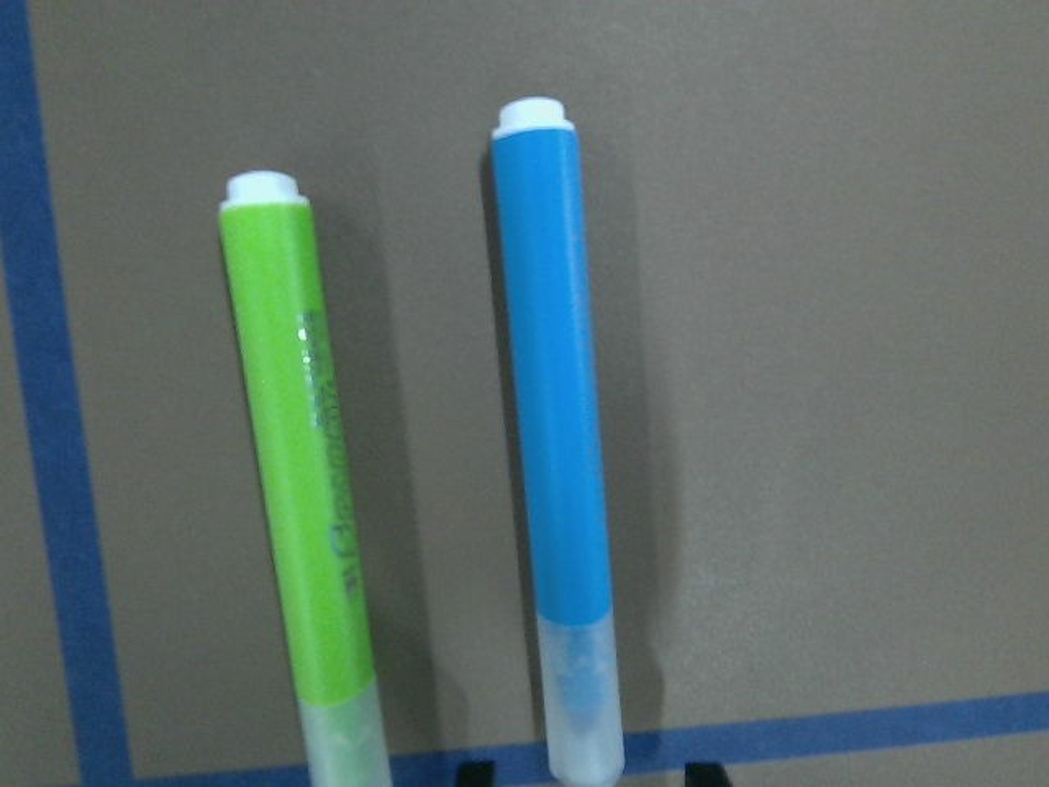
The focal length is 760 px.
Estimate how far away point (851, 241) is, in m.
0.156
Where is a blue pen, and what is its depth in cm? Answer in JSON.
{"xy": [533, 140], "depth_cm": 13.4}
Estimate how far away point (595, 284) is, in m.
0.152
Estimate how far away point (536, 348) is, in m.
0.139
